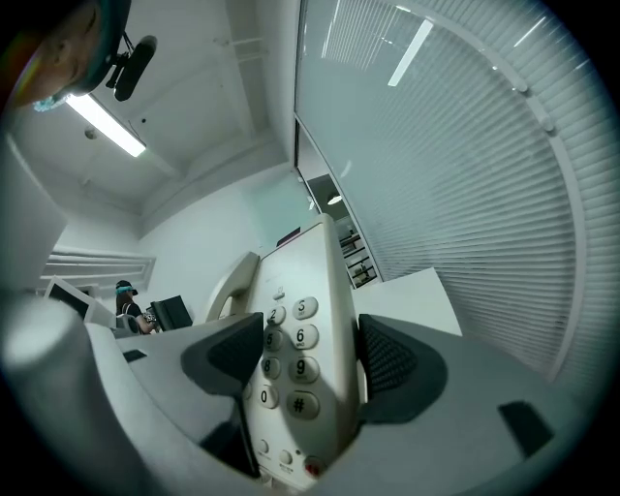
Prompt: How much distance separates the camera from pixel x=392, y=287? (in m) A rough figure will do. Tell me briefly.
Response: Approximately 0.5 m.

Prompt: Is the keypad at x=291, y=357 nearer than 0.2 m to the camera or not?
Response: yep

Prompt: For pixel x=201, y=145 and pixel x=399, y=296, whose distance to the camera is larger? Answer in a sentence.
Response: Pixel x=201, y=145, it's more distant.

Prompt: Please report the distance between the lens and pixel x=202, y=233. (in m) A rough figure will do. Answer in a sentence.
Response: Its depth is about 1.7 m.

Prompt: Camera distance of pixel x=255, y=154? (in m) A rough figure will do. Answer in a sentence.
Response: I'd say 2.0 m.

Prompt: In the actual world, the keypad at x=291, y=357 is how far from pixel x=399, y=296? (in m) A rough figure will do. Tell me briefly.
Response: Around 0.5 m.

